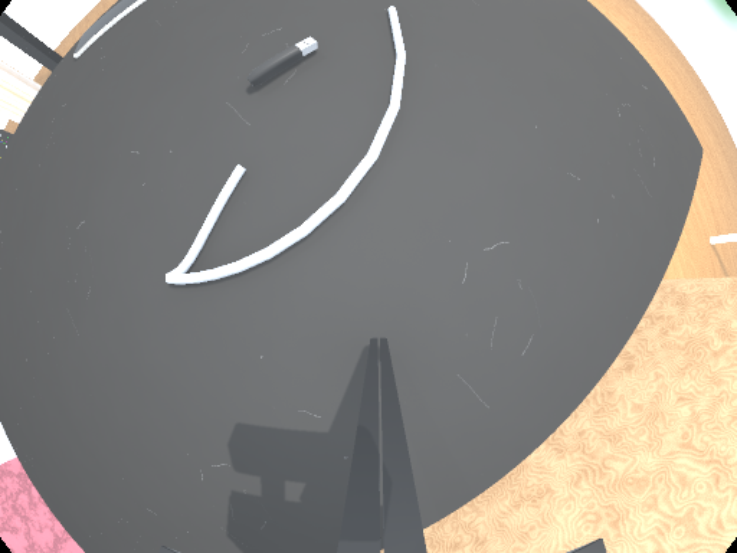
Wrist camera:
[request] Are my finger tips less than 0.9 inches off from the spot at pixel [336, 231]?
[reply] No
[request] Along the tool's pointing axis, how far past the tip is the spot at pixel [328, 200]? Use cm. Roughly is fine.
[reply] 3 centimeters
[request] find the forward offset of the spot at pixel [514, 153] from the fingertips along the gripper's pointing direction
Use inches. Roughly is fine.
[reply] 2 inches
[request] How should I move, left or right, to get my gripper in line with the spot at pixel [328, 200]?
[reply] Left
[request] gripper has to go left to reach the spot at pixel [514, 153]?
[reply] No
